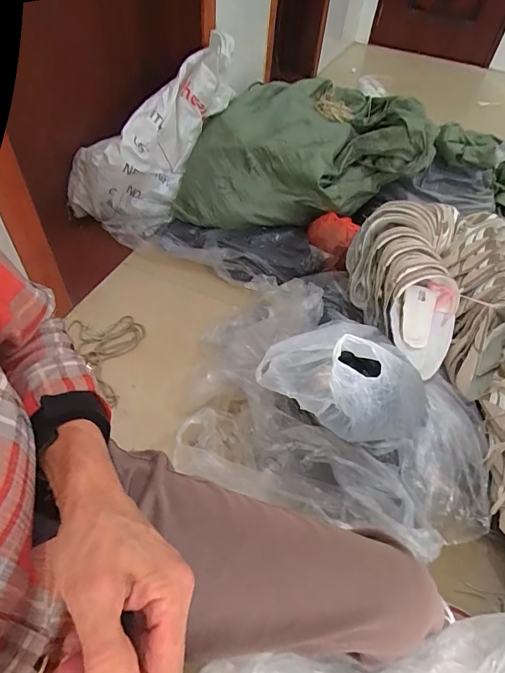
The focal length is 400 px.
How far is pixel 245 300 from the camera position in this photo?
1.19 meters

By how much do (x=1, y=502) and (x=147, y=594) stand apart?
9.2 centimetres

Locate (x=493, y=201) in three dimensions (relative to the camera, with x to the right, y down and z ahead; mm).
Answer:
(837, -471, 1397)

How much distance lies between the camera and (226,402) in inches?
33.77

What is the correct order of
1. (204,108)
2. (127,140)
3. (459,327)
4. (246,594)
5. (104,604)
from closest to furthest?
1. (104,604)
2. (246,594)
3. (459,327)
4. (127,140)
5. (204,108)

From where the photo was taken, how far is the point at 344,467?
70.9 centimetres

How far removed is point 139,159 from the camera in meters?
1.16

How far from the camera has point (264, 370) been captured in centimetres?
77.4

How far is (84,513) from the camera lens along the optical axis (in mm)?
222

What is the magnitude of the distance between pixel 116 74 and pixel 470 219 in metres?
1.09

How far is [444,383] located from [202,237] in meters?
0.79

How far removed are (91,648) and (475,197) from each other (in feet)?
4.94

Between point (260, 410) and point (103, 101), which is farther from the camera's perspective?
point (103, 101)

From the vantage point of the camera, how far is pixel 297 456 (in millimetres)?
708

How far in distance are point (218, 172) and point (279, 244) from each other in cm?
29.9

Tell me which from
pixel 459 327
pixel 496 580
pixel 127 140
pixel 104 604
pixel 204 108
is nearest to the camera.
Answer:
pixel 104 604

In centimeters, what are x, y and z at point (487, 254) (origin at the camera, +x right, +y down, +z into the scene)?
(55.4, -19.3, 94.8)

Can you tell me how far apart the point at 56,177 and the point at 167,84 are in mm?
460

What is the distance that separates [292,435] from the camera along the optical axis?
2.377 ft

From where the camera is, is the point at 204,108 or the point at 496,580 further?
the point at 204,108

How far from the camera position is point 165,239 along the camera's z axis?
127.5cm

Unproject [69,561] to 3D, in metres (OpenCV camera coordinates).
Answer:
(-0.092, 0.114, 0.202)

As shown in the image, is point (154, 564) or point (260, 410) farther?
point (260, 410)
